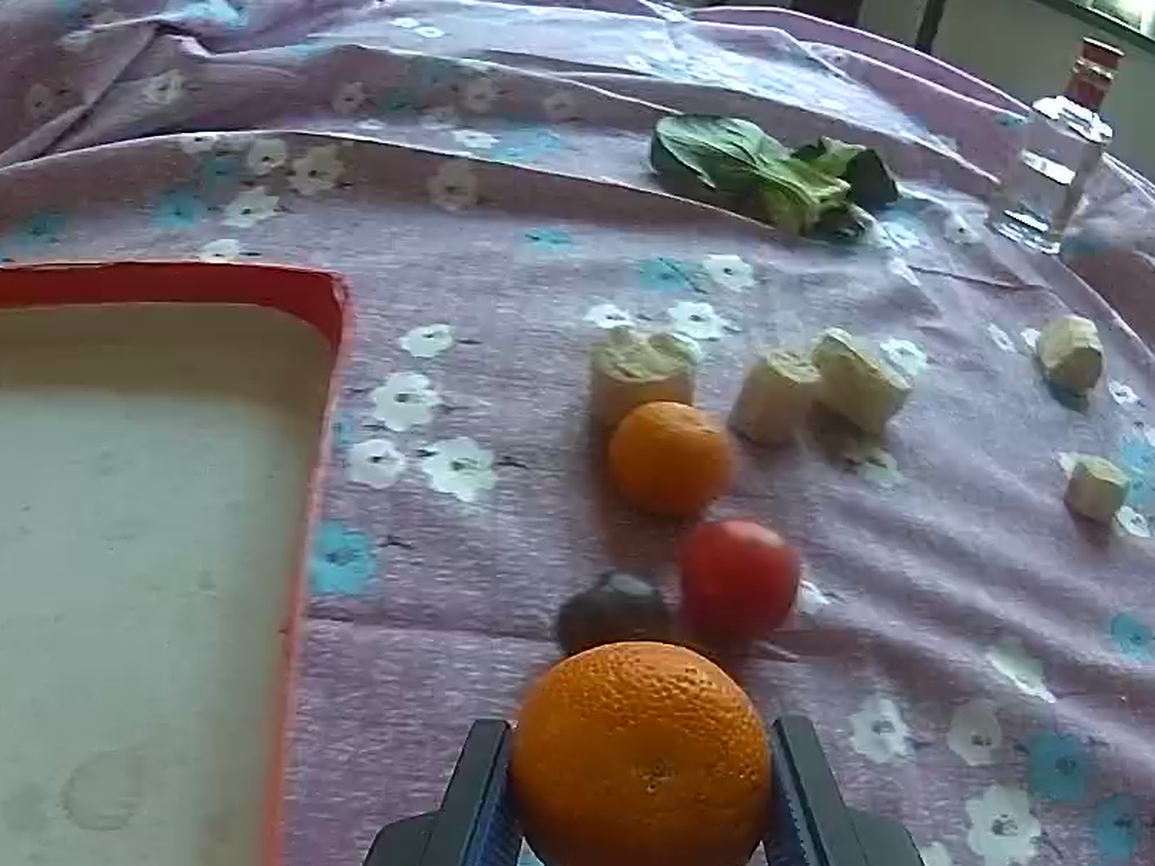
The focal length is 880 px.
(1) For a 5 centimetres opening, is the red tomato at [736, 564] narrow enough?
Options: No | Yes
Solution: Yes
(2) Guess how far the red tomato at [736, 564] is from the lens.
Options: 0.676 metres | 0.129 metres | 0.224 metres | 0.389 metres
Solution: 0.224 metres
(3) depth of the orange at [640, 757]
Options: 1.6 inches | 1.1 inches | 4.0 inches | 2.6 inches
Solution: 4.0 inches
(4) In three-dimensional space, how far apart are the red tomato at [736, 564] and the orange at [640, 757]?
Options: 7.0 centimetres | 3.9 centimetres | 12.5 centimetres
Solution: 12.5 centimetres
